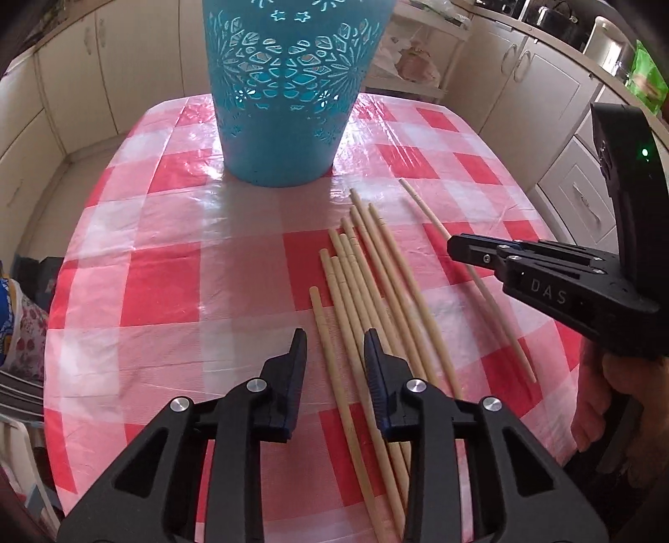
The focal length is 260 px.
Query: How far is the point at x=171, y=249 from me, looking through this camera (centimeters)? Reply in plain English.
Result: About 14.7 cm.
Query: Could you estimate how far the point at x=444, y=343 is from the camera (centimeters)? Reply in plain English.
Result: About 14.8 cm from the camera.
Query: Any idea how far the point at x=396, y=249 is from the point at x=171, y=249 (centimeters)? Reply in plain English.
Result: My estimate is 15.6 cm.
Query: the depth at the point at x=179, y=341 (centimeters)? Reply in plain English.
Result: Close to 12.0 cm.
Query: please estimate depth for the point at x=138, y=387
I need it in centimeters. Reply in plain English.
Result: Looks like 10.0 cm.
